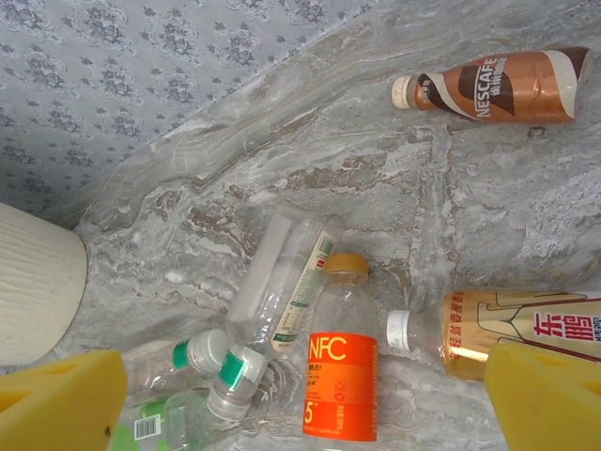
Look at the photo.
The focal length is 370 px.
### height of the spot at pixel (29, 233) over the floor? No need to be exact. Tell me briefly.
Its height is 93 millimetres.

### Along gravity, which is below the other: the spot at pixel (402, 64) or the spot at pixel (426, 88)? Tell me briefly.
It's the spot at pixel (402, 64).

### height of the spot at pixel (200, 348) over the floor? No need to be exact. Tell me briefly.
It's 47 millimetres up.

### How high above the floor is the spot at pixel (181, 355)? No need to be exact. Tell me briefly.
It's 50 millimetres up.

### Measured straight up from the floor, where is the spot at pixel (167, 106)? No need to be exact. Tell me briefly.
Its height is 23 millimetres.

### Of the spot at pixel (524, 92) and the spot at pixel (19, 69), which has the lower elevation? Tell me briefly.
The spot at pixel (524, 92) is lower.

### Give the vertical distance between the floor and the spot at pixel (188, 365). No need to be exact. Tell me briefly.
It's 46 millimetres up.

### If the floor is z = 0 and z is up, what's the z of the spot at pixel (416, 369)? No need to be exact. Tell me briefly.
It's 0 millimetres up.

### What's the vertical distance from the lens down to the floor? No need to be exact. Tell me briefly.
It's 340 millimetres up.

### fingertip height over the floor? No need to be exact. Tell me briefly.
I'd estimate 250 millimetres.

